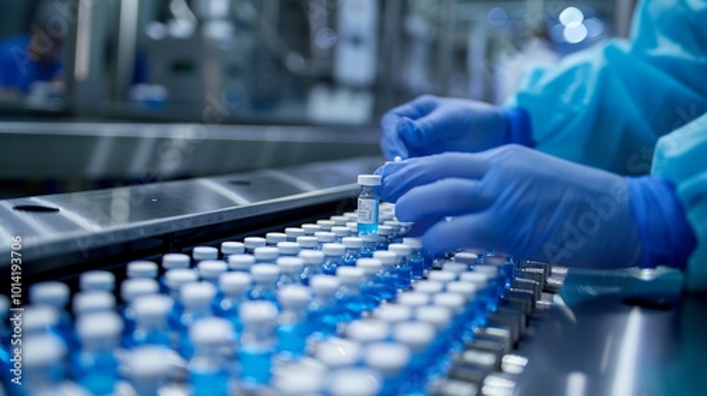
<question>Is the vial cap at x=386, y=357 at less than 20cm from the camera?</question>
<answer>no</answer>
